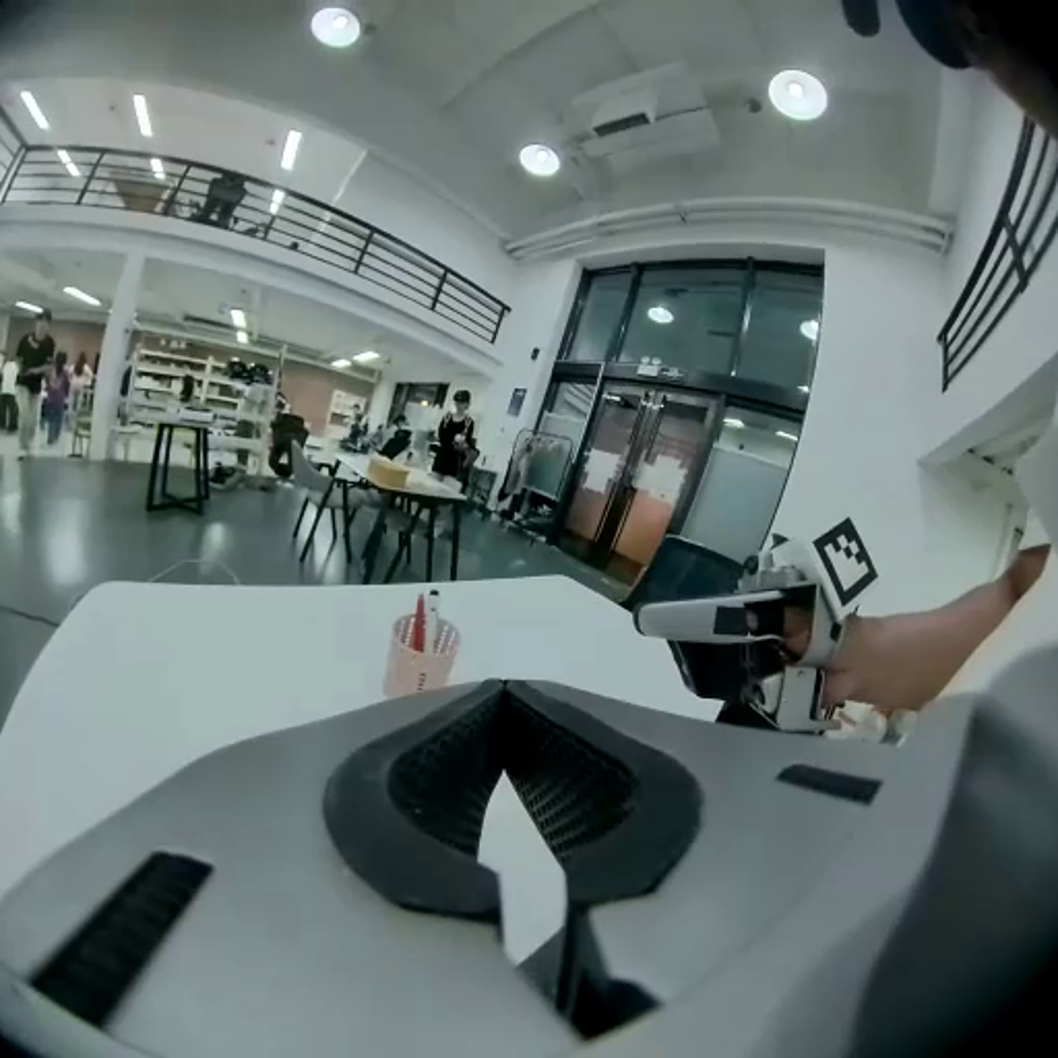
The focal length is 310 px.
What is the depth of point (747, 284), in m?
2.726
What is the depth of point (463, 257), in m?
4.185
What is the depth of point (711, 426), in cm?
313.0
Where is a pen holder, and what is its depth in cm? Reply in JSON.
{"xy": [412, 670], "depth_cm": 34.1}
